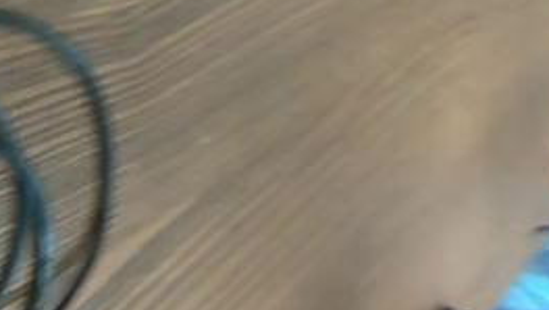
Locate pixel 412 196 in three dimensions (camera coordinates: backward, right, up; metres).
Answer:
(-0.487, 0.091, -0.028)

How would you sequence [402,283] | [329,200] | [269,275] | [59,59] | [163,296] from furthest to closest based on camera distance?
[402,283]
[329,200]
[269,275]
[163,296]
[59,59]

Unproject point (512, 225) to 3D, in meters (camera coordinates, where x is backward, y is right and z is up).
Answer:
(-0.652, 0.207, -0.063)

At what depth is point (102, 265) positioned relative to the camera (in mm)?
268

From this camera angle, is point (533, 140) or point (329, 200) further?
point (533, 140)

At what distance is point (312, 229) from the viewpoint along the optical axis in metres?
0.391

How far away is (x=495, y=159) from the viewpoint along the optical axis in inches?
23.61

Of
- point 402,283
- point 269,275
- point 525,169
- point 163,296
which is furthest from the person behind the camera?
point 525,169

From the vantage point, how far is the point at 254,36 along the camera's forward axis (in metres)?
0.333

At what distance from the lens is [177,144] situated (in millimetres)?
297

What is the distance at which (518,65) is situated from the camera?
0.621m

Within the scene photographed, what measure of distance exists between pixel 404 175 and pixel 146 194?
0.767ft

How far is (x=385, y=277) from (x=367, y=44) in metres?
0.155

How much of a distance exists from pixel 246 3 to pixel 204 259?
12.3cm

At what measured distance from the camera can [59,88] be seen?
0.243 meters

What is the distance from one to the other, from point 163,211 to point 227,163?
0.046m

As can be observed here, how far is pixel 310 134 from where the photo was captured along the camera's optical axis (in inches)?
14.95

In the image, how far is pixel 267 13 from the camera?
33.9 centimetres

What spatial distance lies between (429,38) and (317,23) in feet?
0.445

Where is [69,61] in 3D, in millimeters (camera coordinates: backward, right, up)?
(-245, -77, 35)

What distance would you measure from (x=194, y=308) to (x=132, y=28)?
0.440 ft

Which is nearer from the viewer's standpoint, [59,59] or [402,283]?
[59,59]
